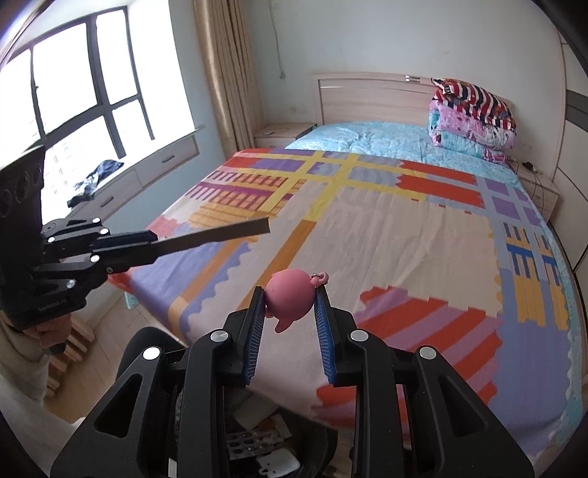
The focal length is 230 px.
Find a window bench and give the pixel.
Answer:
(121,184)

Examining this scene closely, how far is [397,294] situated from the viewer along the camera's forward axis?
0.745 ft

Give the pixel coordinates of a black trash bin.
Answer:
[315,444]

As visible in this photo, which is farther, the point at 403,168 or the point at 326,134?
the point at 326,134

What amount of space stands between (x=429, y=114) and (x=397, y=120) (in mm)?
298

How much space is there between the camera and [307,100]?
6.133 feet

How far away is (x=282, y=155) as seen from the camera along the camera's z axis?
554 mm

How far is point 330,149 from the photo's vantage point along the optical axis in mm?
1270

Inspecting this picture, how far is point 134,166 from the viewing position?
116.6 cm

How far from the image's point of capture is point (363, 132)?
151.0cm

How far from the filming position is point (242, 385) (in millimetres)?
64

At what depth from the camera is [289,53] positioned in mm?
1577

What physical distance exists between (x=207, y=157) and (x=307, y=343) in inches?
71.93

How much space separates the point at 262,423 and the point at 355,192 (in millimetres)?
483

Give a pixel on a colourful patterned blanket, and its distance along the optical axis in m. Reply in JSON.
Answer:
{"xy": [385, 235], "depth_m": 0.295}

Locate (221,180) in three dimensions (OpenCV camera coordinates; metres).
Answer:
(-0.173, -0.142, 0.506)

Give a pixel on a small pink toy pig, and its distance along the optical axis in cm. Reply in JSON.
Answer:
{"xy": [292, 300], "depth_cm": 10.9}

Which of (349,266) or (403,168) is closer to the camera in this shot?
(349,266)

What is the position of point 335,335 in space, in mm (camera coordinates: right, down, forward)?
(16, 36, 79)

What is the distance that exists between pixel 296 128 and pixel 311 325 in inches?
79.67
